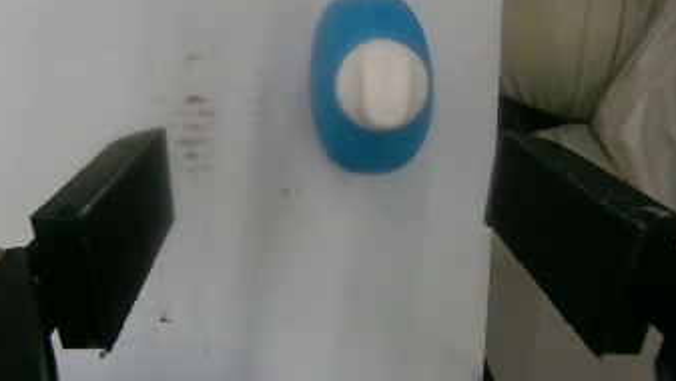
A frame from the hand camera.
Q1. How wide must the gripper open to fit around the white cap at (382, 75), in centimeters? Digits only.
A1. 3.3

Q2. Looking at this photo, what's the depth of the white cap at (382, 75), in centimeters? Digits only.
A2. 15.0

